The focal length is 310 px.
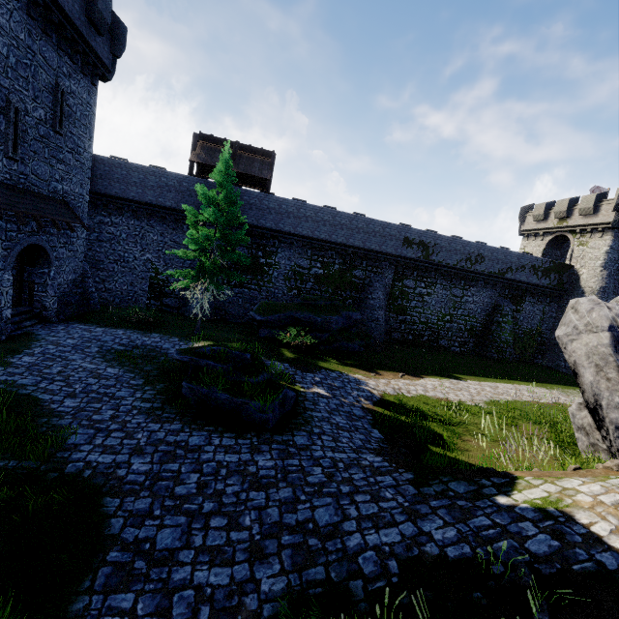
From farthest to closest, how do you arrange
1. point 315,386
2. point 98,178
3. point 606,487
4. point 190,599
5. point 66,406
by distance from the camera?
point 98,178 → point 315,386 → point 66,406 → point 606,487 → point 190,599

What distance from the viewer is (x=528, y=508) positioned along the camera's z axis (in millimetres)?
5492

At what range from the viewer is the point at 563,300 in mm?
31188

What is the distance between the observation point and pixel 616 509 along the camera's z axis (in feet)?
16.8

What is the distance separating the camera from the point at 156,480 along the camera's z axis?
6641mm

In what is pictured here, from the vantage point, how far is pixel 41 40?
43.1 ft

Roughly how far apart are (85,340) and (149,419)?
814 centimetres

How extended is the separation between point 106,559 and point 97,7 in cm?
2229

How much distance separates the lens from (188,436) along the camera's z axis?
8219 millimetres

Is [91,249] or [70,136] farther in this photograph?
[91,249]

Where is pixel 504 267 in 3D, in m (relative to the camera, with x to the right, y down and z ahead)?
(18.39, -3.97, 29.20)

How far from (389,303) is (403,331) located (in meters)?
3.13

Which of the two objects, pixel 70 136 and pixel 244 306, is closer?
pixel 70 136

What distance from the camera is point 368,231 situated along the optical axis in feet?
86.1

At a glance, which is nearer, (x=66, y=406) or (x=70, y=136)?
(x=66, y=406)

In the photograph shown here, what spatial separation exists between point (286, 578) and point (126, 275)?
24464 millimetres

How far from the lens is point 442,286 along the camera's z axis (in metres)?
28.9

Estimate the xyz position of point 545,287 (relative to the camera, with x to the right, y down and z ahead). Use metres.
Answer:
(23.20, -2.14, 30.48)

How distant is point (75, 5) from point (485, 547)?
24114mm

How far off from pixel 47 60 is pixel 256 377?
16.8 m

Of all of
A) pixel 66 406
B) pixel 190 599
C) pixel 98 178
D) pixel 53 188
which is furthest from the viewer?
pixel 98 178

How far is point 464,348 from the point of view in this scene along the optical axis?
30.5m

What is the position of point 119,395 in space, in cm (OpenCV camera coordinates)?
(-622, 280, 1012)
